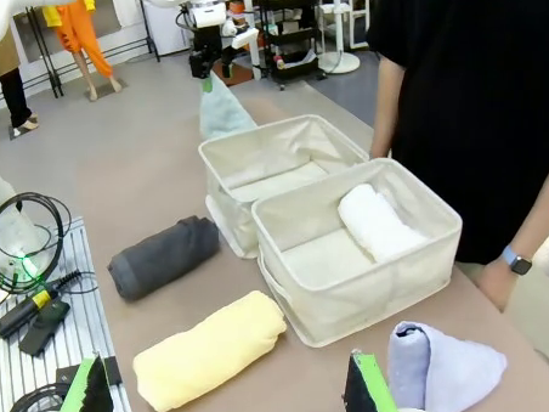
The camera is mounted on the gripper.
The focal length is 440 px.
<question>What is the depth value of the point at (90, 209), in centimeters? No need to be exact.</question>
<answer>96</answer>
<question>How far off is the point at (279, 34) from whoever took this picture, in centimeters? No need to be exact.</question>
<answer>316</answer>
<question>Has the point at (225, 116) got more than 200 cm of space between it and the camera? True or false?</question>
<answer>False.</answer>
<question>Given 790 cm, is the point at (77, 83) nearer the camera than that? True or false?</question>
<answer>True.</answer>
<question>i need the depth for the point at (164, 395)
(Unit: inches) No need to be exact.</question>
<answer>22</answer>
